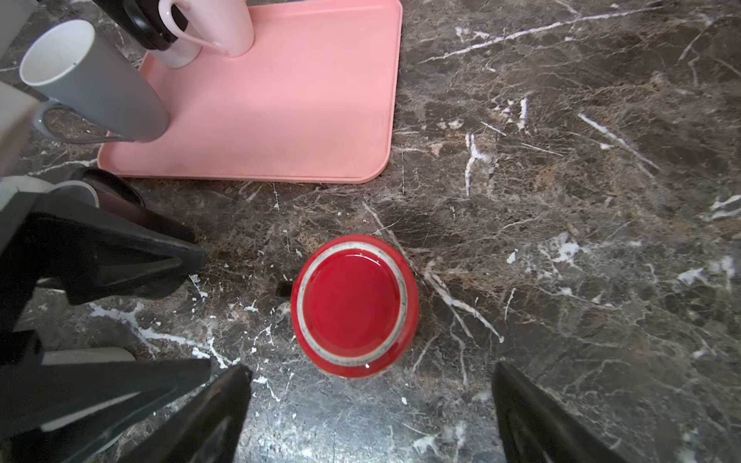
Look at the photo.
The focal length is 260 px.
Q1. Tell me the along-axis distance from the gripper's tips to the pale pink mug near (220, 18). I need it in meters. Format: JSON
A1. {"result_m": 0.329}

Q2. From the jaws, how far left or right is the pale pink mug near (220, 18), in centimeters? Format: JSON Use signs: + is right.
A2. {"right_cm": -18.7}

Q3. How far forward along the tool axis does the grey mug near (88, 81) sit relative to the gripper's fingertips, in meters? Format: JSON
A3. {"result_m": 0.226}

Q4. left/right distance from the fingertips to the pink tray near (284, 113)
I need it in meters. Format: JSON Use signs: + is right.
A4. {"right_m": -0.110}

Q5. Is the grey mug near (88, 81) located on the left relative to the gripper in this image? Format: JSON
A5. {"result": true}

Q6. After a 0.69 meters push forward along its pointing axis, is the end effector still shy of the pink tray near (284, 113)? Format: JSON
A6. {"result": false}

